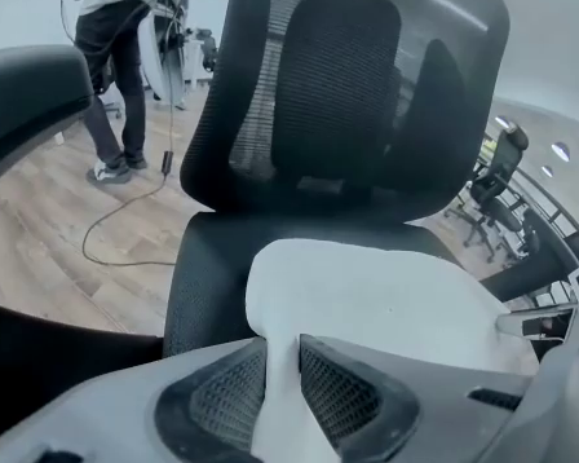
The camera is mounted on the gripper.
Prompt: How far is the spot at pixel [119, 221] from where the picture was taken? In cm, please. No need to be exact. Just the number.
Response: 67

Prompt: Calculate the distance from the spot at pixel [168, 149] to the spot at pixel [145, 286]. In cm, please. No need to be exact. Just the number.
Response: 97

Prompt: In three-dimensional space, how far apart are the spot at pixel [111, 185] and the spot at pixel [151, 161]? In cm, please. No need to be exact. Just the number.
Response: 29

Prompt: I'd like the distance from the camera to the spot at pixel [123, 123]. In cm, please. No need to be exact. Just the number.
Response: 124

